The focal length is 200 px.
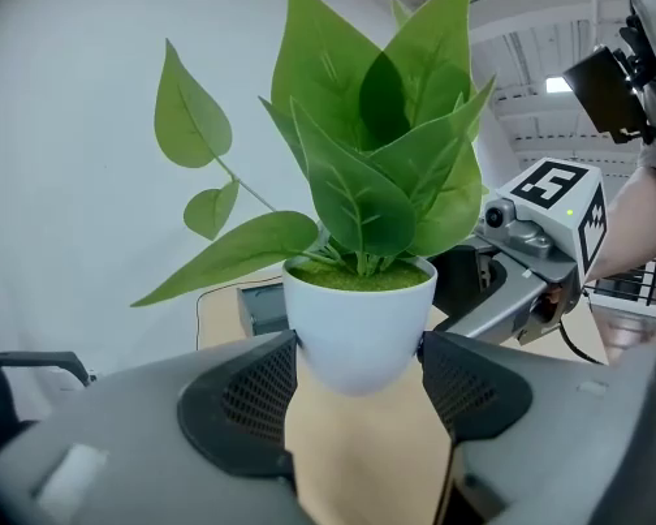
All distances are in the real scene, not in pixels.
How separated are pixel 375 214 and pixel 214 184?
73.0 cm

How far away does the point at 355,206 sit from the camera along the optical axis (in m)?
0.07

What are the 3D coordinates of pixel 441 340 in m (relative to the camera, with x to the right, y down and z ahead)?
(0.047, 0.034, 0.072)

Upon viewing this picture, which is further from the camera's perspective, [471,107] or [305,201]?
[305,201]

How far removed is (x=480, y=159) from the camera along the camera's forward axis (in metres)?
1.72

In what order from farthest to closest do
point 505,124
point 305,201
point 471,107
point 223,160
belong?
point 505,124 > point 305,201 > point 223,160 > point 471,107

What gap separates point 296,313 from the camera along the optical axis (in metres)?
0.09

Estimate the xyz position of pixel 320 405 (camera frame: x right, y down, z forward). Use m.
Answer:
(-0.013, 0.183, 0.226)

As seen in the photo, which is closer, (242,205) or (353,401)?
(353,401)

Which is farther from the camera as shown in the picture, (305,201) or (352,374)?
(305,201)

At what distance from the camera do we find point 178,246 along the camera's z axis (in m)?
0.60

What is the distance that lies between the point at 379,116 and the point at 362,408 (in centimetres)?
29.2

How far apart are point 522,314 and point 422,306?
0.273ft

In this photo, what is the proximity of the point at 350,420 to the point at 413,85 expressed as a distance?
0.30 m

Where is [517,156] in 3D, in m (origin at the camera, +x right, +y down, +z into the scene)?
(4.611, -2.546, 3.085)

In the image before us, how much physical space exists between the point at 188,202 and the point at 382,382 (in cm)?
73.9

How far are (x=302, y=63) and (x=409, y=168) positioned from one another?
6.4cm

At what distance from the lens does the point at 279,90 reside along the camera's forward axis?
0.07 m

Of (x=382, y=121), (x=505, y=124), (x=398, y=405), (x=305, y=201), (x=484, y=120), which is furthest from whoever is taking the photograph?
(x=505, y=124)

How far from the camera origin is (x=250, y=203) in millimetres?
699

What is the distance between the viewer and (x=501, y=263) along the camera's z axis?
11.5 centimetres

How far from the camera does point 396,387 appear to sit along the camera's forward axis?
9.70 inches

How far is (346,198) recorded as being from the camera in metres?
0.07
